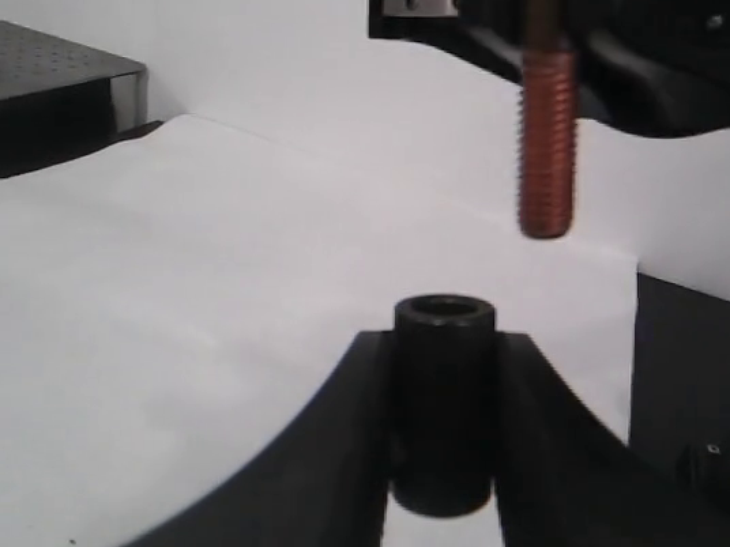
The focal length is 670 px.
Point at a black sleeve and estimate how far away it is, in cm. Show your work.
Location: (443, 423)
Edge pixels: (442, 294), (445, 517)
Apparent span = sqrt((445 - 442)**2 + (517 - 294)**2) = 223 px
True span ~ 3.6 cm
Depth = focal length * true span / apparent span = 670 * 3.6 / 223 = 10.8 cm
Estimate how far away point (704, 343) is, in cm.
63.3
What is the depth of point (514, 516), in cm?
9.5
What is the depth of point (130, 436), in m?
0.402
